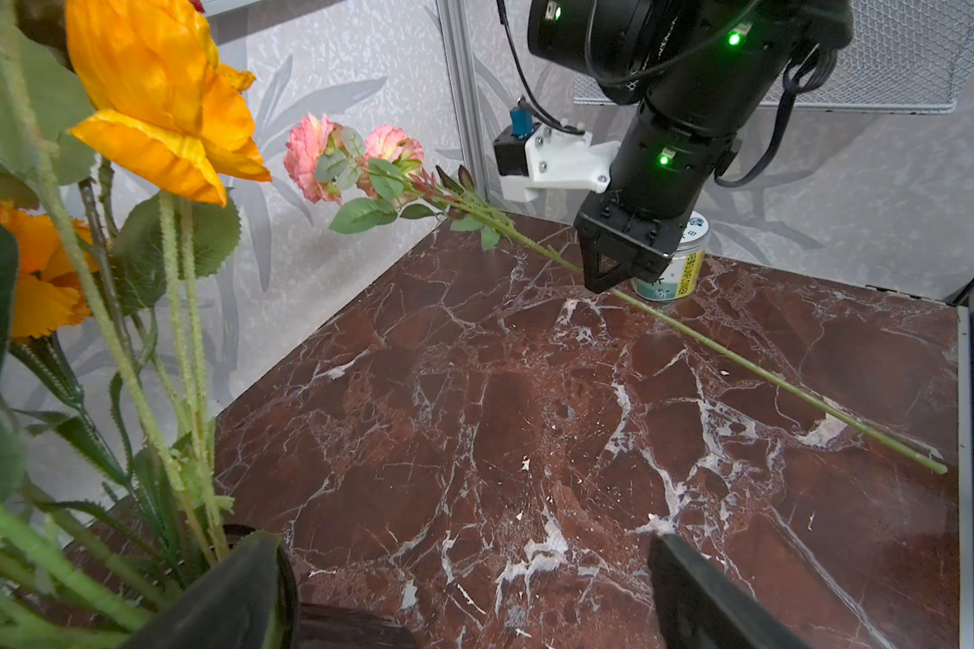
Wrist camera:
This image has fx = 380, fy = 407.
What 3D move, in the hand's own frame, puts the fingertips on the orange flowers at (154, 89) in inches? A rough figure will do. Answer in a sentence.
Move 4 inches left, 4 inches up and 3 inches forward.
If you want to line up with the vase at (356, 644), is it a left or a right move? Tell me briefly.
From what I can see, left.
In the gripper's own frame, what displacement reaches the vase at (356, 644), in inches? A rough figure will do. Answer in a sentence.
The TCP reaches the vase at (356, 644) after a tool-frame translation of 2 inches left, 6 inches down and 2 inches forward.
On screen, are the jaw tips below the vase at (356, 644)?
No.
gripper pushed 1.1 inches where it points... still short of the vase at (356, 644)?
Yes
